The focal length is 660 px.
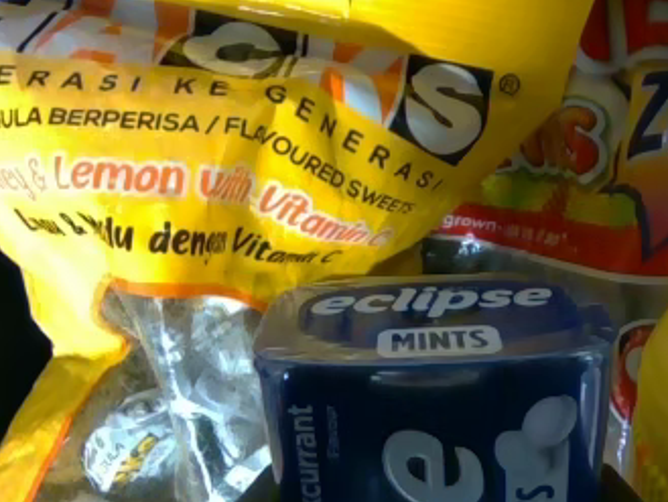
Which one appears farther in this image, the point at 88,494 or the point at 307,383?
the point at 88,494

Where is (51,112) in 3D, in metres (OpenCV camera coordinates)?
(-0.041, -0.020, 0.106)

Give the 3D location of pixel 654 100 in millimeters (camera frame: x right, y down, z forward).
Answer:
(52, -25, 101)

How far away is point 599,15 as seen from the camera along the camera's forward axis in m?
0.102

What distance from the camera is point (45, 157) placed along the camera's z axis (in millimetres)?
107

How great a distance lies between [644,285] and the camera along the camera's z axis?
0.105 meters

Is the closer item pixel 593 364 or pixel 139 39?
pixel 593 364

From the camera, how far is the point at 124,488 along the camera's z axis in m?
0.120

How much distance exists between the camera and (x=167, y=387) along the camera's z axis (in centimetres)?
11.4

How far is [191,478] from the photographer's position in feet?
0.379

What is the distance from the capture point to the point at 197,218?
10.6cm

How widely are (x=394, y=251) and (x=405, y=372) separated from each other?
0.049 m

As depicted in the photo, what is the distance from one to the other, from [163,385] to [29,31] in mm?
58

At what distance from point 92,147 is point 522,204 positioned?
71mm

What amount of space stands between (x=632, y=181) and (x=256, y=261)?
63mm

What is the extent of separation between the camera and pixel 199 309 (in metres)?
0.112

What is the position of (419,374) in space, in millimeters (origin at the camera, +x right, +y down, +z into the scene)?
(9, 13, 66)

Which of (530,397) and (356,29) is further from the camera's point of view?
(356,29)

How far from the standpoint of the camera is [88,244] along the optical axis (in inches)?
4.34

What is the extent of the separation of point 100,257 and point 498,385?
2.78 inches

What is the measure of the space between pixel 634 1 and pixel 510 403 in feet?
0.235
